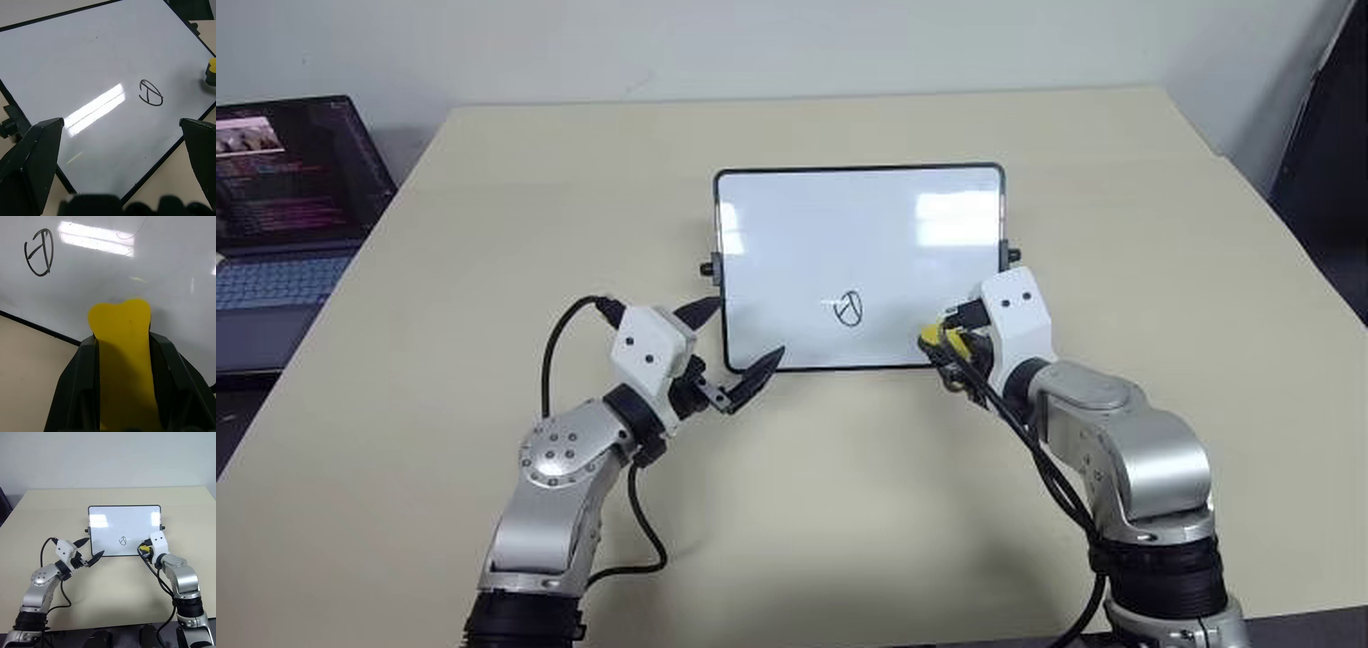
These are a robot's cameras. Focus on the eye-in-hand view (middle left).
Q: Check if the eraser at pixel 122,346 is closer to camera than the spot at 139,227.
A: yes
Q: Which of the spot at 141,414 and the spot at 63,252 is at the front, depth-wise?
A: spot at 141,414
Q: Distance of the spot at 124,325 from the lens in centimeters?
A: 9.0
Q: Give me the depth of the spot at 27,309. [centimeters]
A: 15.6
Q: Find out if the spot at 158,240 is farther than 8.7 centimeters from the camera
A: yes
Q: Estimate the camera's range to the spot at 87,231. [centimeters]
A: 12.7
